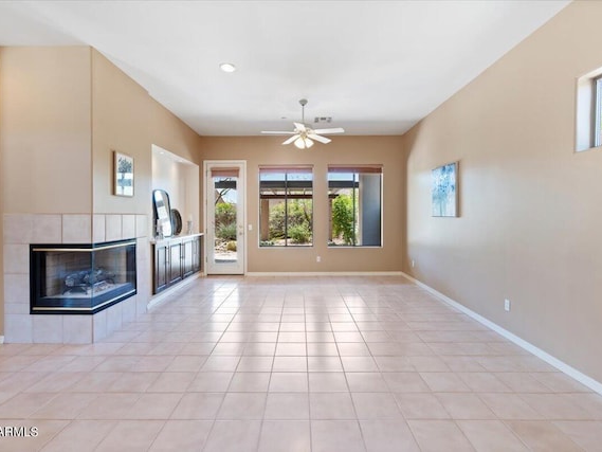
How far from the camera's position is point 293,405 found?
7.32 feet

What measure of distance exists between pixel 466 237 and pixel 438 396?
2.55m

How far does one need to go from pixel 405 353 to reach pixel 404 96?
3.59m

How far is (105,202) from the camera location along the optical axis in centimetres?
352

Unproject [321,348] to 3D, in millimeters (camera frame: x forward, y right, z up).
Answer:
(3180, 201, -1227)

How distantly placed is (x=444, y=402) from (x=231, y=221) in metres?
5.73

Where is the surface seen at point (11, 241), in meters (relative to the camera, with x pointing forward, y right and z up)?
(3.28, -2.99, -0.16)

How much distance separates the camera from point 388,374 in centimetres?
267

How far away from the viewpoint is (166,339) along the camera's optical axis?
11.3 feet

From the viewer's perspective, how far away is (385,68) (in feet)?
12.4

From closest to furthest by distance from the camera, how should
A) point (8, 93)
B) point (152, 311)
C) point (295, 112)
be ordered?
point (8, 93) → point (152, 311) → point (295, 112)

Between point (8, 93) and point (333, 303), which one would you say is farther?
point (333, 303)

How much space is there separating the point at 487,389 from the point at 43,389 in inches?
135

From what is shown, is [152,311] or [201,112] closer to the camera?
[152,311]

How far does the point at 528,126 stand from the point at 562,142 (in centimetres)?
48

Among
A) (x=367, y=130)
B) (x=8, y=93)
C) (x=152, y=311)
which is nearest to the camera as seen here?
(x=8, y=93)

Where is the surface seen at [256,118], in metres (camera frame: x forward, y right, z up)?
(5.68, -0.79, 1.93)

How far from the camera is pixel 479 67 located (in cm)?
376

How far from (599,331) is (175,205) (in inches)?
247

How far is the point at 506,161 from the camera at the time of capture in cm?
346

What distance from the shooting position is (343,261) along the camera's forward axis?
7123mm

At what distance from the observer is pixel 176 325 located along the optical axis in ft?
12.8

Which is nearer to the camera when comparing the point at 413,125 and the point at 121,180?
the point at 121,180
